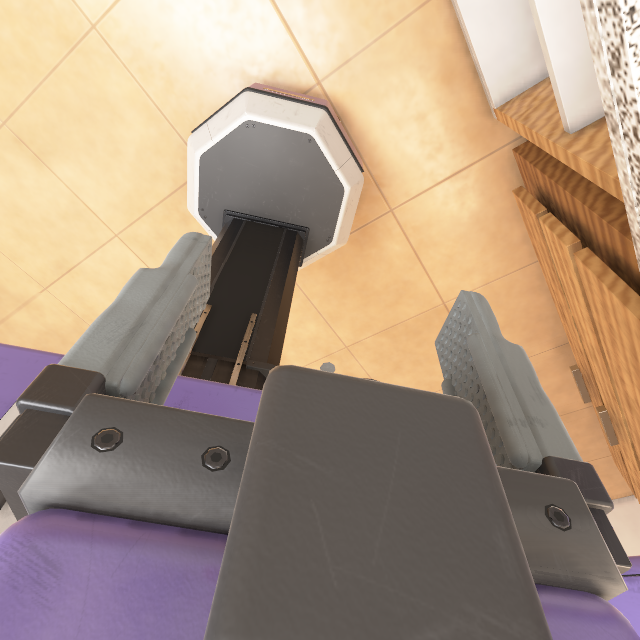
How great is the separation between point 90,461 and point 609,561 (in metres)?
0.086

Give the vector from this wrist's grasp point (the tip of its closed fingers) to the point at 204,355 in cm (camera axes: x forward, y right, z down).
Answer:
(52.7, -20.3, 7.2)

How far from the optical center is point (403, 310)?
1.612 metres

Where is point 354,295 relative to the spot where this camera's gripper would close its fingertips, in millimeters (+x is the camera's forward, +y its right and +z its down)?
(1423, 132, -86)

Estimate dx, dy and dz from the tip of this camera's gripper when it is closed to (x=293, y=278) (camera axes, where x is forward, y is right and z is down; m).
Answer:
(0.811, -0.069, -0.090)

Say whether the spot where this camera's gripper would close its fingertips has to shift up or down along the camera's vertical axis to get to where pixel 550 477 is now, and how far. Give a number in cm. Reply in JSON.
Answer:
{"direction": "down", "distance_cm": 4.1}

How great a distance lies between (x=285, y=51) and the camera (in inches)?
43.68

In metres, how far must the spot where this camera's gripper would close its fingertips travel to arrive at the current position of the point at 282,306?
0.699

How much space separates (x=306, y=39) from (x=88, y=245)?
1.055 m

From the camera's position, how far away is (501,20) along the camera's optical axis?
0.981 m

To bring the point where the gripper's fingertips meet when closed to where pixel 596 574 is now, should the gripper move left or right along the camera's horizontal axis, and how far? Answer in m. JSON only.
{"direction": "right", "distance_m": 0.040}

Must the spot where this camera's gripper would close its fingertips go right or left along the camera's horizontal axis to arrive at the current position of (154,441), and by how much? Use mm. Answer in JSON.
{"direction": "left", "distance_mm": 32}

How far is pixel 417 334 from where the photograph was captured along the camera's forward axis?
168.1 cm

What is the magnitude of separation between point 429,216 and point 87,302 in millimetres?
1411

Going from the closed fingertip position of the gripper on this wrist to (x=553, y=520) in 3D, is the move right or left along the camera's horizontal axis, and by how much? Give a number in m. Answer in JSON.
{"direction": "right", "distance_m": 0.036}

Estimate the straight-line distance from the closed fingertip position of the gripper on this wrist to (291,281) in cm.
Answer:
80.0

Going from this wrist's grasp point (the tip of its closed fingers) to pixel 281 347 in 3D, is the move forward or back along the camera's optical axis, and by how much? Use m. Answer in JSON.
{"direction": "forward", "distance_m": 0.614}

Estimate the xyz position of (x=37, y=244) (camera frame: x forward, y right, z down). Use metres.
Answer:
(1.518, -1.074, -0.287)

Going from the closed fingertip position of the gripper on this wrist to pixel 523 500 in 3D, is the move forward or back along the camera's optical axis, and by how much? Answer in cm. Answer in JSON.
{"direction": "back", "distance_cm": 8.6}

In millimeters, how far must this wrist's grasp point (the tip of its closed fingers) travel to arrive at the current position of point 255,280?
759
